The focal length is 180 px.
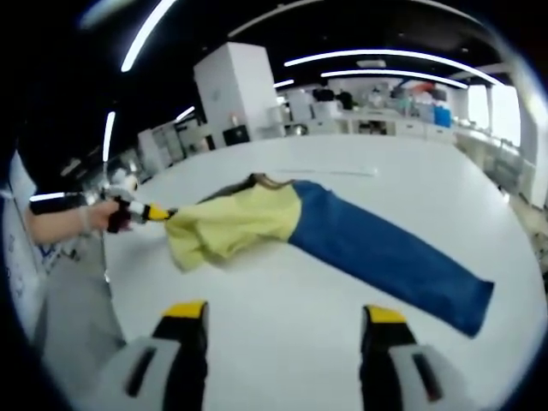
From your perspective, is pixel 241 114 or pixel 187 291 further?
pixel 241 114

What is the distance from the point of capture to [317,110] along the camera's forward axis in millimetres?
2061

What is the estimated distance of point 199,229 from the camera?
28.2 centimetres

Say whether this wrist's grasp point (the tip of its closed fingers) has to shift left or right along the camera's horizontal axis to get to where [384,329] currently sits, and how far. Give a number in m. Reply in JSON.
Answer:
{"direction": "right", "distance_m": 0.045}

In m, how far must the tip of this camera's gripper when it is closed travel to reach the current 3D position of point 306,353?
0.072

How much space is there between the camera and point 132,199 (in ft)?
0.987

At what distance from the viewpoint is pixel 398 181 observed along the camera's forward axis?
0.361m

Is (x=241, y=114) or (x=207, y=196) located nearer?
(x=207, y=196)

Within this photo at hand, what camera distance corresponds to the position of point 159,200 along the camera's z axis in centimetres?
64.8

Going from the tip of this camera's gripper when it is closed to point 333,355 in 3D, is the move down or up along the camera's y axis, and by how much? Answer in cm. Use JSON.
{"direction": "down", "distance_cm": 7.0}

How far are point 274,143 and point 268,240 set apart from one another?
89.5cm

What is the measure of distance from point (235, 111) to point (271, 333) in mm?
3077

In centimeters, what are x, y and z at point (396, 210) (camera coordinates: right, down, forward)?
(21.0, -1.9, 27.7)

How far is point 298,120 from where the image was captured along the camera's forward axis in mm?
2274

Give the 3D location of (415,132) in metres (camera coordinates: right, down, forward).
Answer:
(1.608, -1.061, 1.503)

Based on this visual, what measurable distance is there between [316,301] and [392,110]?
576.3 centimetres

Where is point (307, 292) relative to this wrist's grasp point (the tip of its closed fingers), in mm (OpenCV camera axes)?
(19, 28, 67)

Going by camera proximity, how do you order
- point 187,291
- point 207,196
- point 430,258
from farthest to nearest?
point 207,196 > point 187,291 > point 430,258

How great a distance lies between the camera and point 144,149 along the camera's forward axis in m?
4.267

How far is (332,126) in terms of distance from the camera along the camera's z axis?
2061mm

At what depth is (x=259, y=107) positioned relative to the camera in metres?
2.627

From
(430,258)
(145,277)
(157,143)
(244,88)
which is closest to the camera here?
(430,258)

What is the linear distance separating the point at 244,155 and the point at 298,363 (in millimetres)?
956

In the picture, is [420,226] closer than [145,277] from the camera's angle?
Yes

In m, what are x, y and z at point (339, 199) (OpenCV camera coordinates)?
(0.113, -0.041, 0.334)

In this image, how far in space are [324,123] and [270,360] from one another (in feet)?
8.144

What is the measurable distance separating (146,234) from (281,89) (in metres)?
6.623
